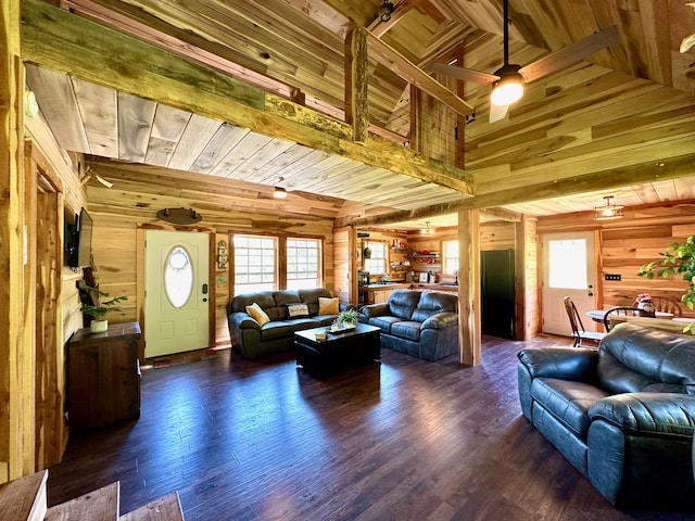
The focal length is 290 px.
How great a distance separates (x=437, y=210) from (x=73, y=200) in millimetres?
4683

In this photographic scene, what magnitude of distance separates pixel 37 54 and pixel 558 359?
424 cm

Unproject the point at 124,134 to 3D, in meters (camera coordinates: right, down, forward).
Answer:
(-1.60, -0.91, 2.05)

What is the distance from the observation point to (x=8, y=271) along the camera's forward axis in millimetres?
1195

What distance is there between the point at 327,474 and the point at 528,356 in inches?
83.5

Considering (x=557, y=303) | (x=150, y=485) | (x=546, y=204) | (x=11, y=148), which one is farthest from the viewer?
(x=557, y=303)

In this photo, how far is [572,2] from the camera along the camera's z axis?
231 cm

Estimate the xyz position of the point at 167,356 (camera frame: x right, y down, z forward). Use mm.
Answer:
(-2954, 1580, 4688)

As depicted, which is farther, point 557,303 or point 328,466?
point 557,303

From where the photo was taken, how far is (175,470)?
2094 millimetres

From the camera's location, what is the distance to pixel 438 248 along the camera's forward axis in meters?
7.91

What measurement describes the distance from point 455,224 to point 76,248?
22.2 ft

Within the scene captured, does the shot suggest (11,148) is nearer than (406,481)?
Yes

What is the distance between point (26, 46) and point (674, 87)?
4.66 metres

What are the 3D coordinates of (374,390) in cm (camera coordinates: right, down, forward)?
(32, 154, 339)

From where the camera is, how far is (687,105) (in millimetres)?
2523

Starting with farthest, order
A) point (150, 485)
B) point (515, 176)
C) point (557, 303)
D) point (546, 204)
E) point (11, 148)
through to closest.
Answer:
point (557, 303) → point (546, 204) → point (515, 176) → point (150, 485) → point (11, 148)

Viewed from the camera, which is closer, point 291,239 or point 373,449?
point 373,449

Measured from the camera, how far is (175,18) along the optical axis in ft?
9.79

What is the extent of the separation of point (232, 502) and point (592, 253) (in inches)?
261

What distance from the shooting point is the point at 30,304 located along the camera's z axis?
1496 millimetres

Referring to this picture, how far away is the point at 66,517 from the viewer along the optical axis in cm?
119

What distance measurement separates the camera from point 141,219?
456 cm
